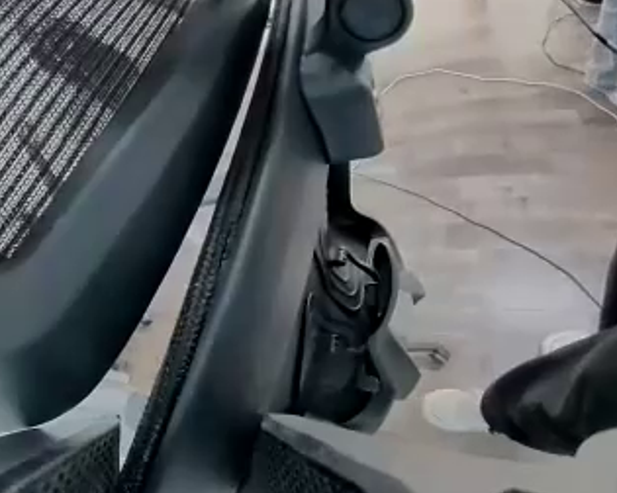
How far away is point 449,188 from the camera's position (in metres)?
1.112

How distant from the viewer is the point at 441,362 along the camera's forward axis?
86.4cm

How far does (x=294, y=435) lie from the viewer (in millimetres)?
79

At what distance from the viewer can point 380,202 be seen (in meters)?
1.184

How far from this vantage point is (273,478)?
0.079 metres

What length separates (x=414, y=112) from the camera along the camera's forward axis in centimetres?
131.3
